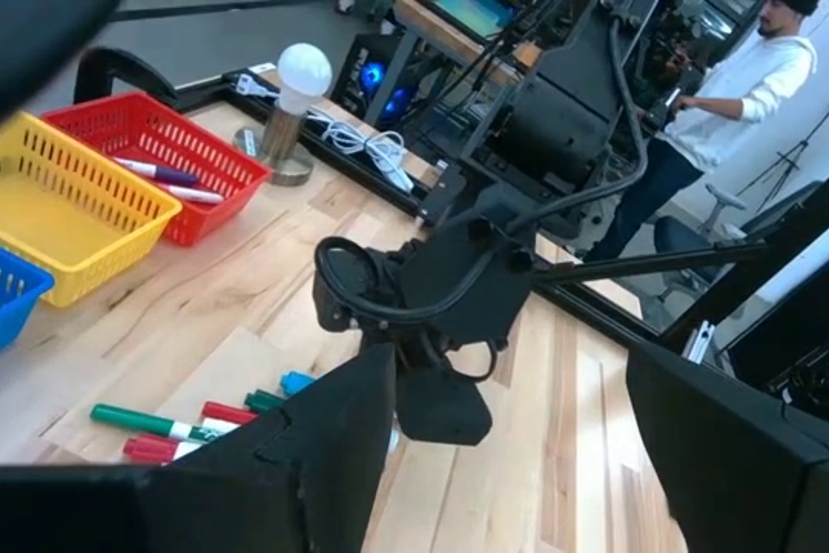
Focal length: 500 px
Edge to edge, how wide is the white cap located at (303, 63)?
about 53 mm
